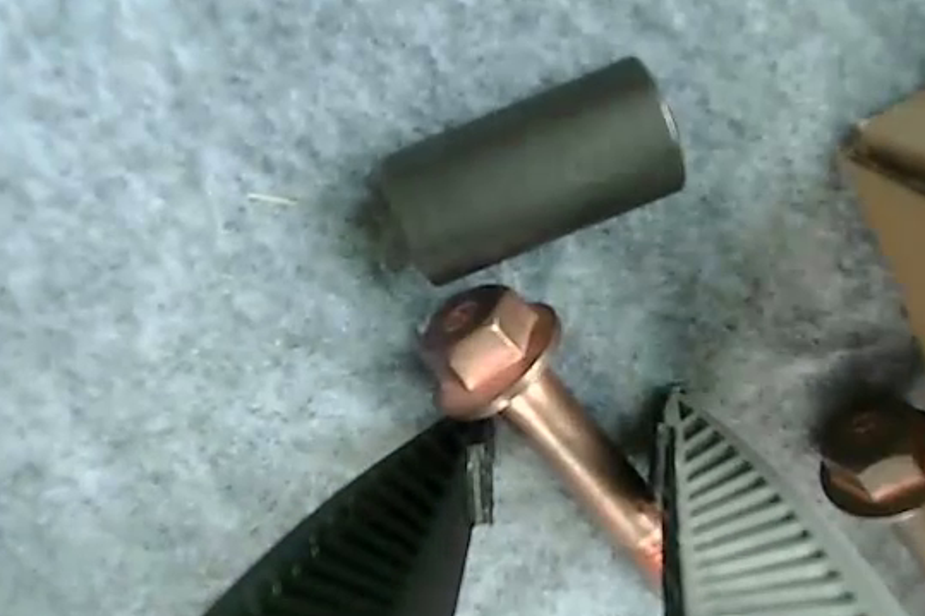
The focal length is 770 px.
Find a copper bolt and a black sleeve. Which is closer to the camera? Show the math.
Copper bolt: pixel (538, 414), depth ≈ 11.1 cm
Black sleeve: pixel (529, 169), depth ≈ 8.9 cm
Compare the depths: 8.9 < 11.1
Closer: black sleeve
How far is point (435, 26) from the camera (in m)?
0.10
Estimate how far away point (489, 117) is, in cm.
9.2
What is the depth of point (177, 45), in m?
0.10
